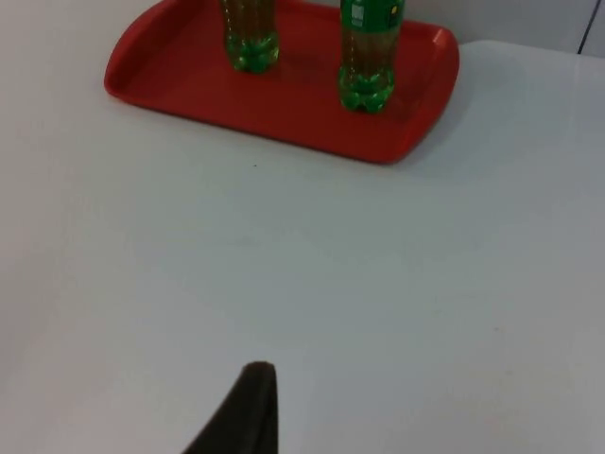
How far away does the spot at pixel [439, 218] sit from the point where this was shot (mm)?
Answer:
Roughly 529 millimeters.
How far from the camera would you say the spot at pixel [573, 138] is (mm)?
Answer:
Somewhere near 599 millimeters.
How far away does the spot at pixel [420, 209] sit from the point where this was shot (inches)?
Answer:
The spot at pixel [420, 209] sits about 21.1 inches away.
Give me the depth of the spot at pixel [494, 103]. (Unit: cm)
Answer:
Roughly 64.0 centimeters.
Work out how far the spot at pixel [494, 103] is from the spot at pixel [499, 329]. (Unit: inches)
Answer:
Just about 11.7 inches.
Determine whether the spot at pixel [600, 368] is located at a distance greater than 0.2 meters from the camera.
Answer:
yes
